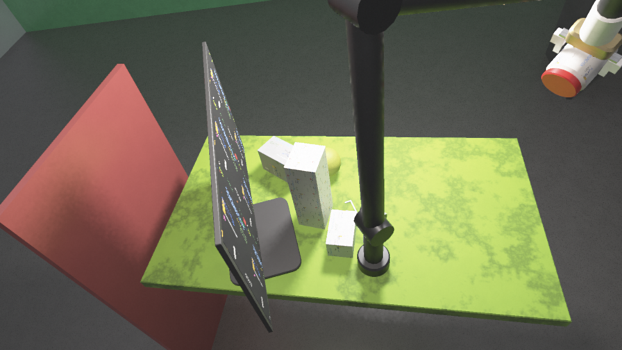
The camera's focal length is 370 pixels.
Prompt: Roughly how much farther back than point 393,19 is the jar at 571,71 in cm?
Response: 29.6 cm

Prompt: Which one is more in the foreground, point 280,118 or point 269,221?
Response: point 269,221

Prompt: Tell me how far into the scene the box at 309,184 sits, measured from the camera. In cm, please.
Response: 79.8 cm

